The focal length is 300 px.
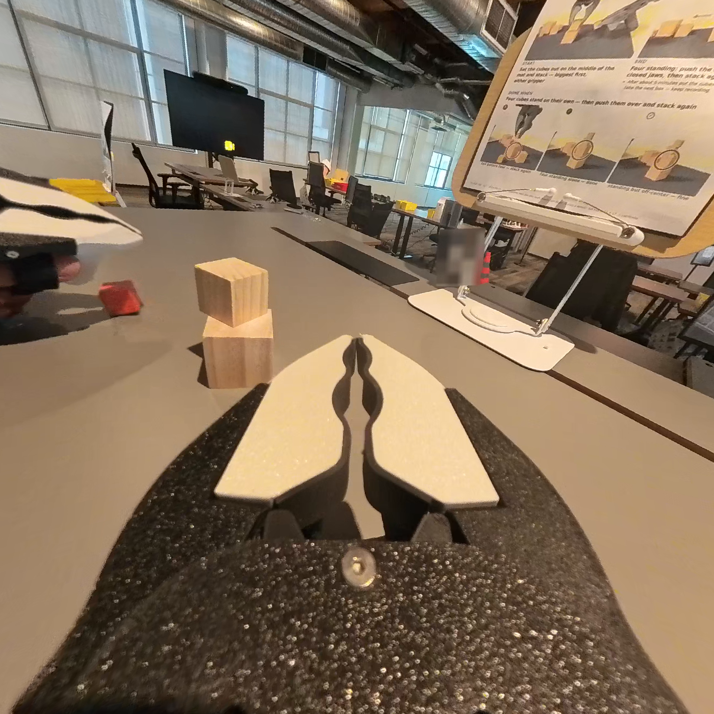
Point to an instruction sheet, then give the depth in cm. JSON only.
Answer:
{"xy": [579, 96], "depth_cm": 37.7}

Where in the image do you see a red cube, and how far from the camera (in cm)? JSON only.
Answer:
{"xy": [118, 297], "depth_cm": 30.1}

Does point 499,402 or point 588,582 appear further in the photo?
point 499,402

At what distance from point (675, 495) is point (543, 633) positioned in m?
0.315

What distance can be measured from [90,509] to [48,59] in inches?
283.64

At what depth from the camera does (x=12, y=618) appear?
0.400 feet

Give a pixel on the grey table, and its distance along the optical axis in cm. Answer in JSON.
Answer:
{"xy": [96, 386], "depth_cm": 22.8}

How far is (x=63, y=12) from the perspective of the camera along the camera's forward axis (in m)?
4.090

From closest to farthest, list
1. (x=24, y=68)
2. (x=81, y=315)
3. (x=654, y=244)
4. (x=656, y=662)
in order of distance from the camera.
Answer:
(x=656, y=662) < (x=81, y=315) < (x=654, y=244) < (x=24, y=68)

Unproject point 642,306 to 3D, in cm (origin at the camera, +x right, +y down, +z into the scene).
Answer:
(450.4, -78.9, 472.8)

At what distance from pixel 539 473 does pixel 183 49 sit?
770.6cm

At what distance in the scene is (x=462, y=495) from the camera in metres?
0.063

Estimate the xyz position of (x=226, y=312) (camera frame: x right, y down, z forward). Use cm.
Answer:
(-10.1, -3.5, 23.1)

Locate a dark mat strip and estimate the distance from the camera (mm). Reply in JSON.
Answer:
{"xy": [359, 259], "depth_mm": 628}

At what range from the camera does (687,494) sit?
0.245 m

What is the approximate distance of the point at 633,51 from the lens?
0.345 meters

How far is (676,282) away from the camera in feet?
13.880

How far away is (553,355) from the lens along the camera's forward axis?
40.8cm

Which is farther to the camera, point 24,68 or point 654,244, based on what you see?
point 24,68

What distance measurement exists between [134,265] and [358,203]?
458.7cm

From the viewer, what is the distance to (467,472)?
68 mm
